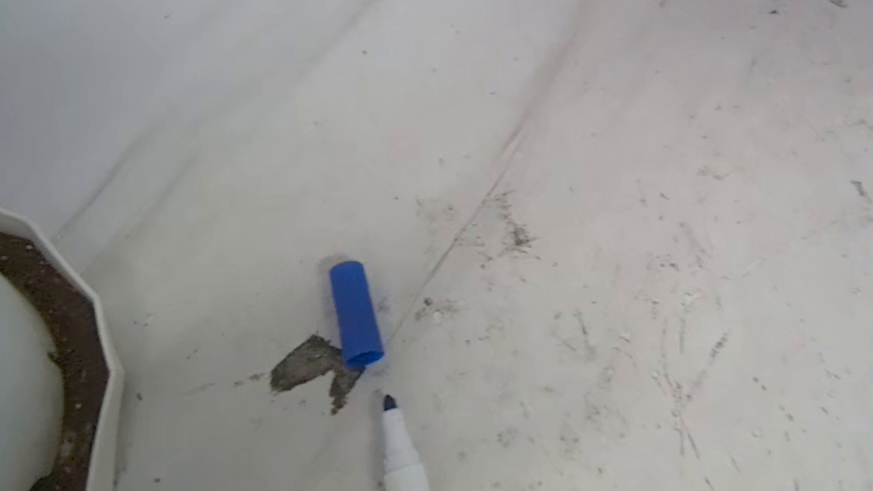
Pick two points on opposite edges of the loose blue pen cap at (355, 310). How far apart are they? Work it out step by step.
Real span ≈ 3.7 cm
Edge pixels: (346, 261), (366, 368)
Span in pixels = √((366 - 346)² + (368 - 261)²) = 109 px
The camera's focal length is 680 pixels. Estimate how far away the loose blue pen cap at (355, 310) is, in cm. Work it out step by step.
Distance = focal length × real span / span in pixels = 680 × 3.7 / 109 = 23.1 cm
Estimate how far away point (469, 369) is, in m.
0.25
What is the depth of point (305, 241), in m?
0.26
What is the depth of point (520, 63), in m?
0.31
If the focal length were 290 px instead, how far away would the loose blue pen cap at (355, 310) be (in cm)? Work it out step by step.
Distance = focal length × real span / span in pixels = 290 × 3.7 / 109 = 9.8 cm
